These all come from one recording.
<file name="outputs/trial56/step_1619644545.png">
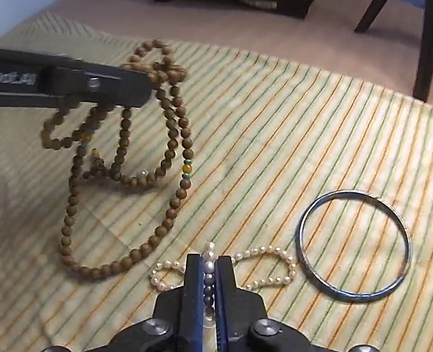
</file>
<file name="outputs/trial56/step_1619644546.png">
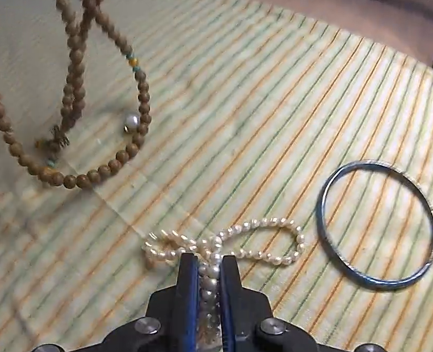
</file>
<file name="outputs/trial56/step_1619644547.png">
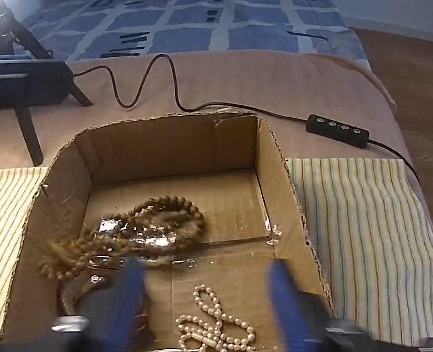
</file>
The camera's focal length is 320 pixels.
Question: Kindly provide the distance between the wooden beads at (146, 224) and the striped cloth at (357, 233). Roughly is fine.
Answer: Roughly 170 millimeters.

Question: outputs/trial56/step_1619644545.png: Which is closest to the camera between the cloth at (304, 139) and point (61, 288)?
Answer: Pretty sure it's point (61, 288).

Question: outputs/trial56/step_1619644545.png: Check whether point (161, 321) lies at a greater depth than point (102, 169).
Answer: no

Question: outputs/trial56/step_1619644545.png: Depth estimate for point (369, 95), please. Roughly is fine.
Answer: The camera is 243 millimeters from point (369, 95).

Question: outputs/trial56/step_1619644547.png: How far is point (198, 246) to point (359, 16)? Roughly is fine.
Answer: Just about 1576 millimeters.

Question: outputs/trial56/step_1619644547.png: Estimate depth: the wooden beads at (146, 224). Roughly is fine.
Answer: It's 247 millimeters away.

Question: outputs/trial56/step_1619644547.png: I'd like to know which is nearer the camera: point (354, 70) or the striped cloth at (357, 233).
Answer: The striped cloth at (357, 233).

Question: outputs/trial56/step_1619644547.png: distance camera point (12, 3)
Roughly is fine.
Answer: 842 millimeters from the camera.

